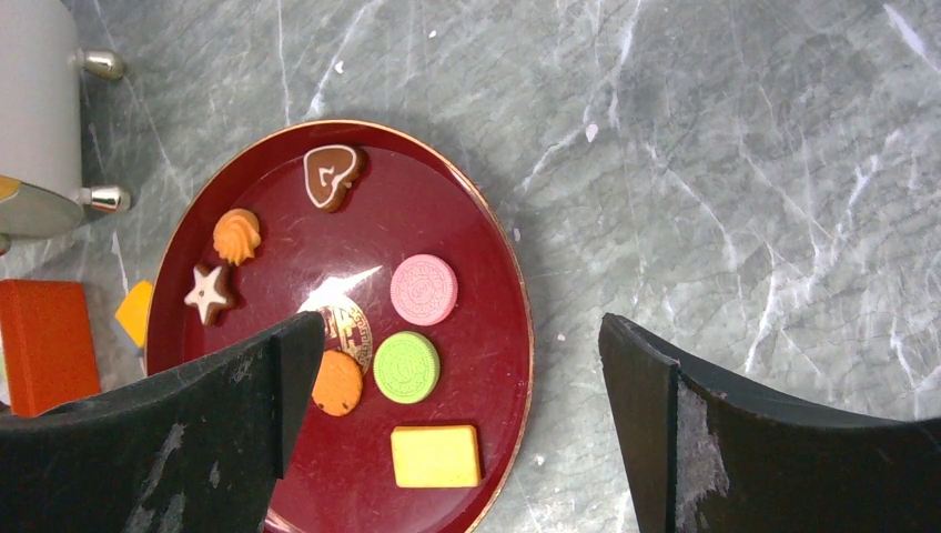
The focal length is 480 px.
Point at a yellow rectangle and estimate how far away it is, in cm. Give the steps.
Location: (436, 455)
Edge pixels: (435, 427), (436, 487)
Span in pixels = sqrt((436 - 435)^2 + (487 - 427)^2) = 60 px
Physical span: about 3.6 cm
Depth = focal length * physical span / span in pixels = 480 * 3.6 / 60 = 28.8 cm
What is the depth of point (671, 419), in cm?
9.4
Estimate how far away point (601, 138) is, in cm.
28.5
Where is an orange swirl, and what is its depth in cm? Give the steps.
Location: (236, 238)
Edge pixels: (236, 209), (236, 264)
Span in pixels = 264 - 209 = 55 px
Physical span: about 4.1 cm
Depth = focal length * physical span / span in pixels = 480 * 4.1 / 55 = 35.8 cm
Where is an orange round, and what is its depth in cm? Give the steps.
Location: (337, 385)
Edge pixels: (330, 413), (347, 356)
Span in pixels = sqrt((347 - 330)^2 + (413 - 356)^2) = 59 px
Physical span: about 4.0 cm
Depth = focal length * physical span / span in pixels = 480 * 4.0 / 59 = 32.5 cm
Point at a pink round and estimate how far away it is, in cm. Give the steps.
Location: (423, 291)
Edge pixels: (423, 254), (423, 324)
Span in pixels = 324 - 254 = 70 px
Physical span: about 4.4 cm
Depth = focal length * physical span / span in pixels = 480 * 4.4 / 70 = 30.2 cm
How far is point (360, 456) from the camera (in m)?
0.32
